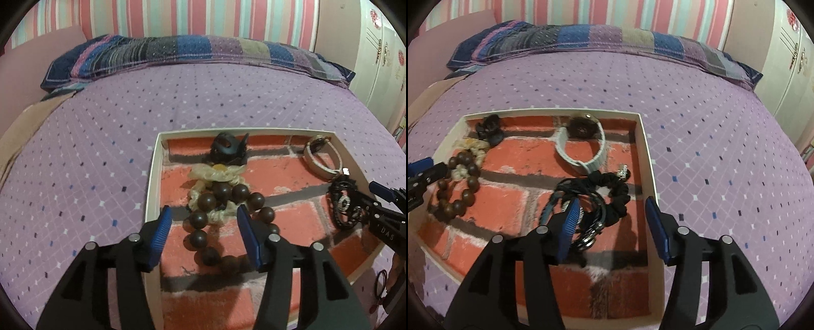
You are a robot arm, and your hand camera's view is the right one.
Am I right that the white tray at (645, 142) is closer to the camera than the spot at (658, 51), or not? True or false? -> True.
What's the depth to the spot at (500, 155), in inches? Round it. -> Estimated at 7 in.
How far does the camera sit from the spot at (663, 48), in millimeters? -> It's 611 mm away.
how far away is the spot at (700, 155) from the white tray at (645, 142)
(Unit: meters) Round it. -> Straight line: 0.11 m.
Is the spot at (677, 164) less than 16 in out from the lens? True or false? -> True.
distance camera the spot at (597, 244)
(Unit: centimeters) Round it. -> Depth: 13 cm.
